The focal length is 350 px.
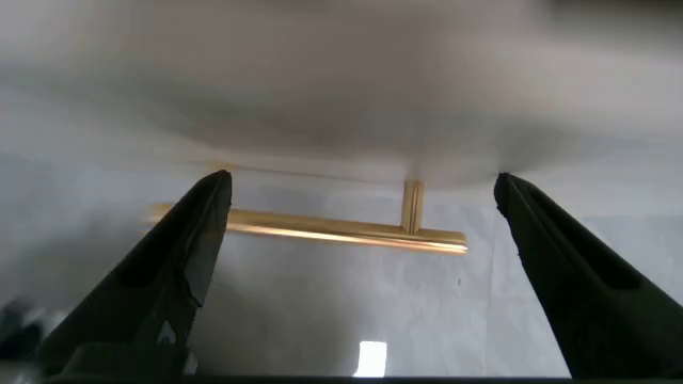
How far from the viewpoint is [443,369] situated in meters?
0.57

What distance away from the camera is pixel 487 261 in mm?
575

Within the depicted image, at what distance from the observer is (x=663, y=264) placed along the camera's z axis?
58.7 cm

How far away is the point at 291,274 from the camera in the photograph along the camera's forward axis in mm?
568

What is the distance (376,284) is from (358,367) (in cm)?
14.6

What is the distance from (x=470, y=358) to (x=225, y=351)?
40.6 centimetres

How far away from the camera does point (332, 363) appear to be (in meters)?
0.58

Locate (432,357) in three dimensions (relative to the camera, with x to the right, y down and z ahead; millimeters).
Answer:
(153, 276, 573)

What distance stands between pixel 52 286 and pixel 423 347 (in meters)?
0.62

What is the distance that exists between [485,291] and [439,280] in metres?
0.08

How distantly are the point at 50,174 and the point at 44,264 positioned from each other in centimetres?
14.9

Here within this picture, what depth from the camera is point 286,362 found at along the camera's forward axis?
22.79 inches

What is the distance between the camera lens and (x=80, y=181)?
56.9cm

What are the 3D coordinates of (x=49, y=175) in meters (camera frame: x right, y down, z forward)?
(-0.481, -0.026, 0.571)

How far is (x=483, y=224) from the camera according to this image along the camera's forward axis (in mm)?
578

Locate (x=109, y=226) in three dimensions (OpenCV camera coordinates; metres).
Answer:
(-0.379, 0.058, 0.567)

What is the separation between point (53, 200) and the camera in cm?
57.0

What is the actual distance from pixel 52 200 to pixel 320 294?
0.47 meters
